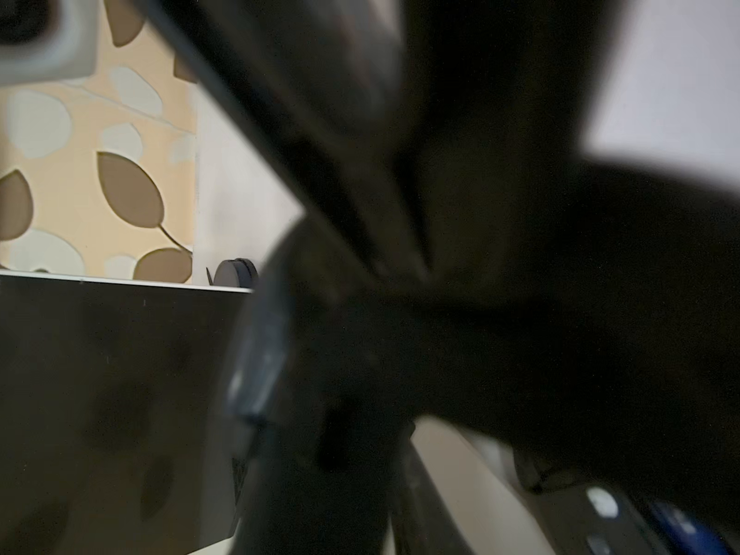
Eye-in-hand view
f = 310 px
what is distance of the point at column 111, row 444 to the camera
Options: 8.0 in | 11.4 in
8.0 in
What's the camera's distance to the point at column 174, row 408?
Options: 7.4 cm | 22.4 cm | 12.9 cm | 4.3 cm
22.4 cm
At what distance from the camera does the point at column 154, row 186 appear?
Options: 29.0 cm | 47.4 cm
47.4 cm
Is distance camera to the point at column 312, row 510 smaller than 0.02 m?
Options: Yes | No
No
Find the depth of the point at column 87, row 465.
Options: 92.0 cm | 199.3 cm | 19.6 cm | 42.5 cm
19.6 cm
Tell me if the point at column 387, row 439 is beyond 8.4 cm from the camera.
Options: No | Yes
No
